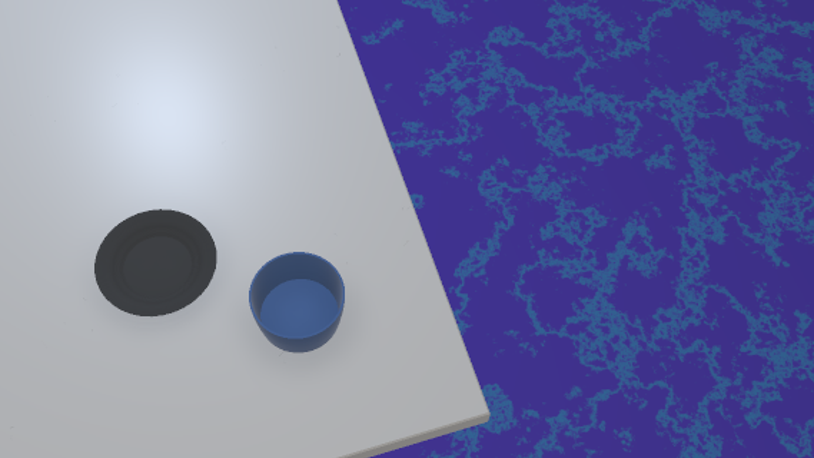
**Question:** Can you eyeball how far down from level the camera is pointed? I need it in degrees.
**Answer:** 61

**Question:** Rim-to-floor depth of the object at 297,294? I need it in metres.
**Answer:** 0.052

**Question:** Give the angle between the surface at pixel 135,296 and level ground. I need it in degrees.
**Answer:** 23

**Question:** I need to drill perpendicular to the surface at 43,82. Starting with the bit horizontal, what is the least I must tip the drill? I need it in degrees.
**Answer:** 90

